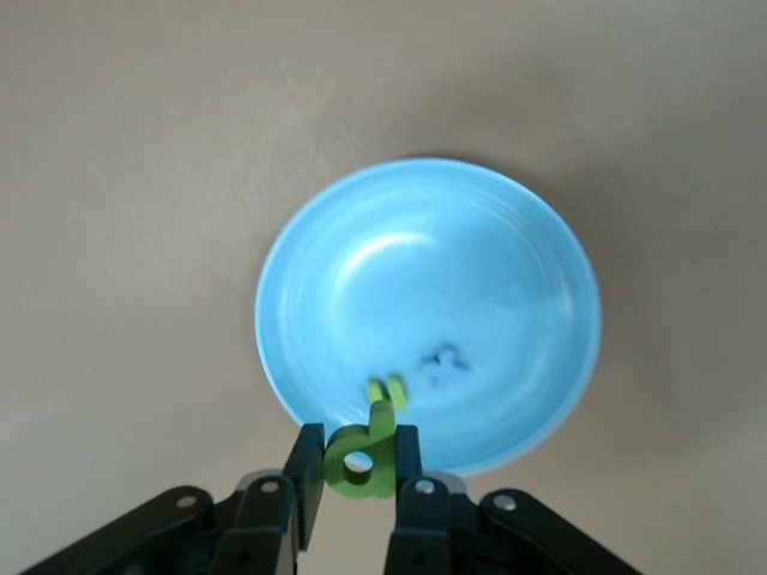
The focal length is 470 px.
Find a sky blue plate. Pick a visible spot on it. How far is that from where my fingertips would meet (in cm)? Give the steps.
Where the fingertips would meet: at (358, 468), depth ≈ 16.4 cm
Sky blue plate: at (427, 270), depth ≈ 27.9 cm
Forward = object depth − fingertip depth = 27.9 − 16.4 = 11.5 cm
Right of the fingertips ≈ 3.4 cm
Down from the fingertips ≈ -7.6 cm
Total distance = √(forward² + right² + down²) = √(11.5² + 3.4² + (-7.6)²) = 14.2 cm
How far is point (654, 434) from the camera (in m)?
0.31
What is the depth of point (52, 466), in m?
0.35
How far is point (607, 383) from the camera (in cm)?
29.8
